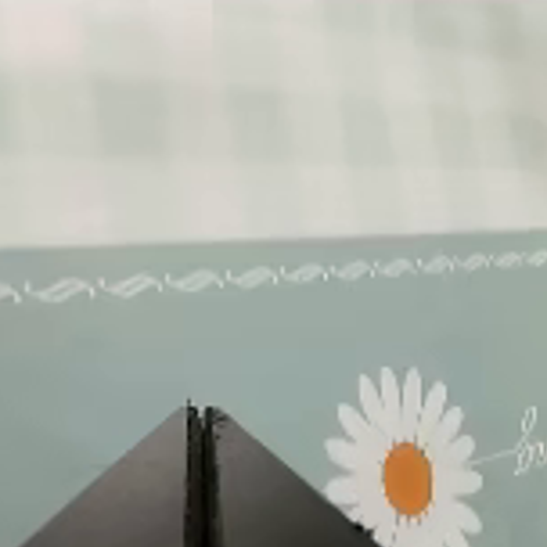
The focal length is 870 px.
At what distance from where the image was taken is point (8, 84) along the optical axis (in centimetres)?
36.3

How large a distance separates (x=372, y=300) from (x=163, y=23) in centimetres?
18.1

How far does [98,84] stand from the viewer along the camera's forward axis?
15.40 inches

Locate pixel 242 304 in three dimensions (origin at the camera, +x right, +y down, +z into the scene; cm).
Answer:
(-1.5, 1.5, 41.9)

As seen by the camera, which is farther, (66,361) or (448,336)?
(448,336)

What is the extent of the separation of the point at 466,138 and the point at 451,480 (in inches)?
8.40

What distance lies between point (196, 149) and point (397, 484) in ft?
0.668

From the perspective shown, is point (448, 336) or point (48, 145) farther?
point (448, 336)

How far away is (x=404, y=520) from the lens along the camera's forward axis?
1.493 feet

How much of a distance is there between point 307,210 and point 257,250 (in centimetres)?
4.3

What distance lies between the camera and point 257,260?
0.431 metres

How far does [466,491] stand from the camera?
489mm

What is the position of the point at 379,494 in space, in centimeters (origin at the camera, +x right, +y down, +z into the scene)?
(5.5, 11.5, 44.8)

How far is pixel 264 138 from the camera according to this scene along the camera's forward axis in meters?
0.450

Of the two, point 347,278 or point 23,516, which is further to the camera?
point 347,278

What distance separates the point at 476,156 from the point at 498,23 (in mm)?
106

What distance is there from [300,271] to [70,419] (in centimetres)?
15.1

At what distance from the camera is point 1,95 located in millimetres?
360

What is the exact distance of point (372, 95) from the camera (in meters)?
0.508

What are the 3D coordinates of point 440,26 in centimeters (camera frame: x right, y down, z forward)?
(10.5, -15.6, 56.0)

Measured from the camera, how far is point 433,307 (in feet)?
1.658
